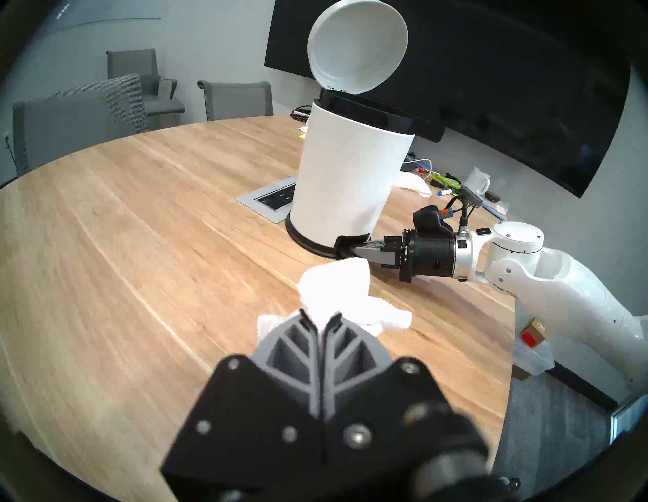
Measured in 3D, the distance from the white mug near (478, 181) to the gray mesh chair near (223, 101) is 45 inches.
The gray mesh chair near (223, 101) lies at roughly 39 inches from the camera.
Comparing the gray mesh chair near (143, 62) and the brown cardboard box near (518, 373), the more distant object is the gray mesh chair.
